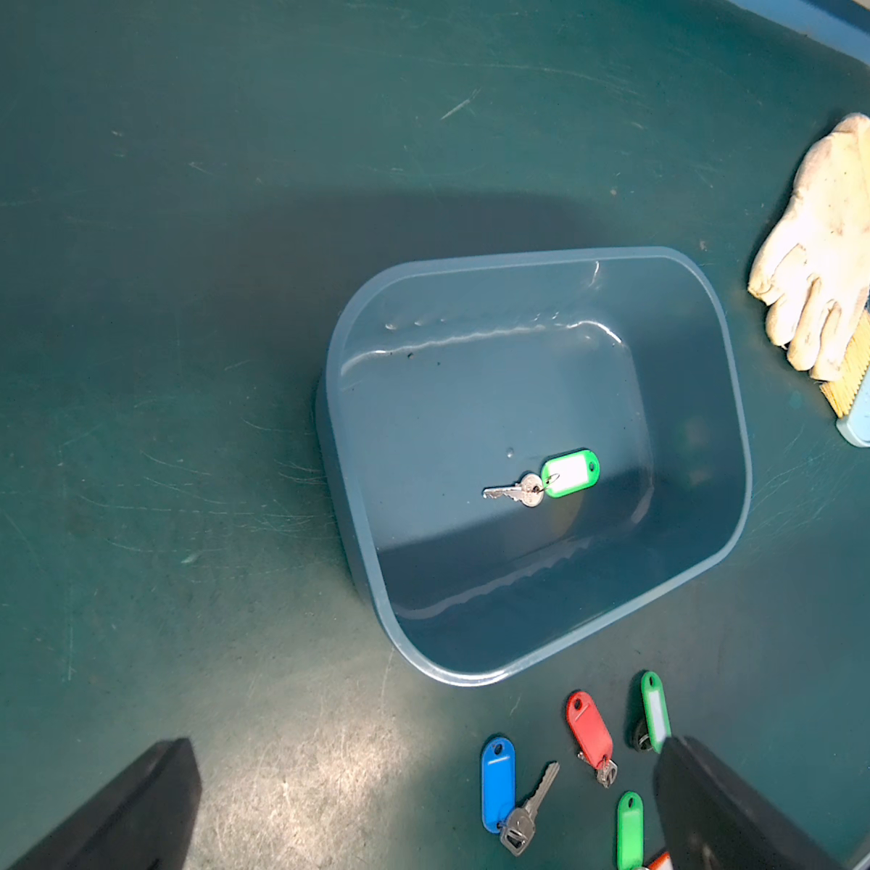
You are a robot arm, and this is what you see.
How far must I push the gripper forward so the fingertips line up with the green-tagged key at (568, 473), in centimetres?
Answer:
20.2
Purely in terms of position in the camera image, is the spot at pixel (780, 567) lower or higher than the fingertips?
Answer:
higher
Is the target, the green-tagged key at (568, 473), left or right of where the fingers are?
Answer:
right
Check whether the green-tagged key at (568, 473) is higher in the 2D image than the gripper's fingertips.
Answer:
yes
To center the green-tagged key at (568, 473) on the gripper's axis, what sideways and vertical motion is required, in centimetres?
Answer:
8.7 to the right; 5.6 down
